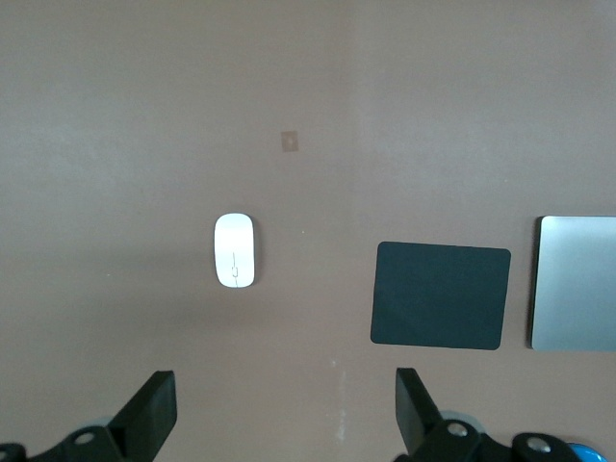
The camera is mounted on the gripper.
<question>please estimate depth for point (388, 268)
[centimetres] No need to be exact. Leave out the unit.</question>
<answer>57</answer>
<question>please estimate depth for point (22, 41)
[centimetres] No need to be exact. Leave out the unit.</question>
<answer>53</answer>
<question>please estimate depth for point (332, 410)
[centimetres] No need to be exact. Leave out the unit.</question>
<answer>60</answer>
